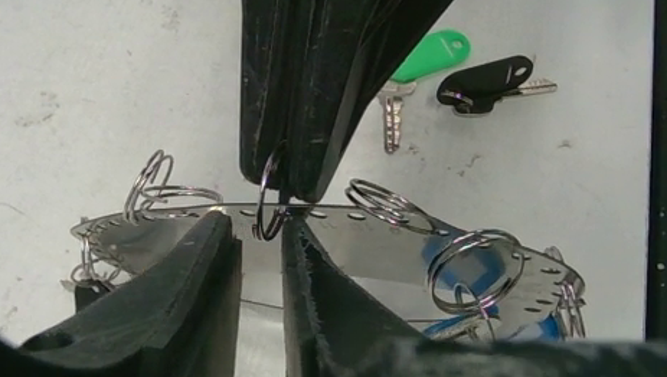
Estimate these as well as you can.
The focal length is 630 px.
If I'm looking through this camera, how far away is the spot at pixel x=473, y=135 (cm)? Don't use digits.
thirty-one centimetres
How far off is the spot at pixel x=487, y=284 from whoever took this picture (cm)? Don't use digits.
seventeen centimetres
If you stretched a string from the spot at pixel x=538, y=71 straight to the spot at pixel x=128, y=3, how long would it be (cm)? Don't use digits.
twenty-three centimetres
